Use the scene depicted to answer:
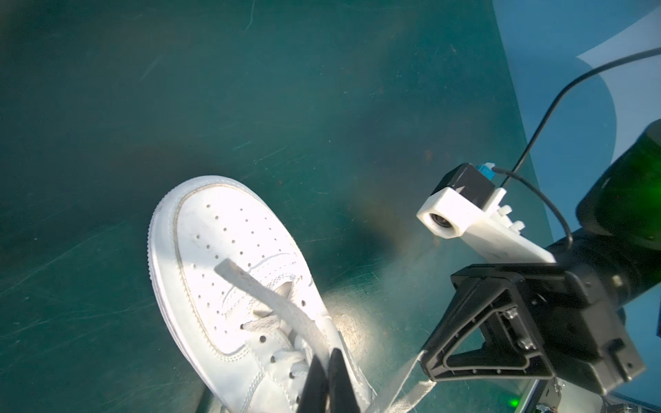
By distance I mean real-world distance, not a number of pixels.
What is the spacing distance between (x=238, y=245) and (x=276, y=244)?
24mm

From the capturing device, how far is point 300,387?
133 mm

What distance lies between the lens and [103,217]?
0.515 ft

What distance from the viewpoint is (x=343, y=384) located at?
7.3cm

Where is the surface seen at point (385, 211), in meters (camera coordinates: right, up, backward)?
(0.069, 0.009, -0.273)

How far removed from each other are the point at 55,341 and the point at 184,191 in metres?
0.118

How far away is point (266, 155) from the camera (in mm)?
209

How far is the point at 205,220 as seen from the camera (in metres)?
0.140

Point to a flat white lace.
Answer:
(272, 304)

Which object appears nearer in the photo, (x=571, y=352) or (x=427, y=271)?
(x=571, y=352)

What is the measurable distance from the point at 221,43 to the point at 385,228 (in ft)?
0.752

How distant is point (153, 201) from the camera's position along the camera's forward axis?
6.67 inches

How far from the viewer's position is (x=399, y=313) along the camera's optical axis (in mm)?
276

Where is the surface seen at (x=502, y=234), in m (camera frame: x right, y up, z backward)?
(0.128, -0.010, -0.168)

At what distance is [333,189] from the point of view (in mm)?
240

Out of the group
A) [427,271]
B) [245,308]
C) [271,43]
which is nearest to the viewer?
[245,308]

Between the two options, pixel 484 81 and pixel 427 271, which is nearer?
pixel 427 271

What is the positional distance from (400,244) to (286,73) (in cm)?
21.4
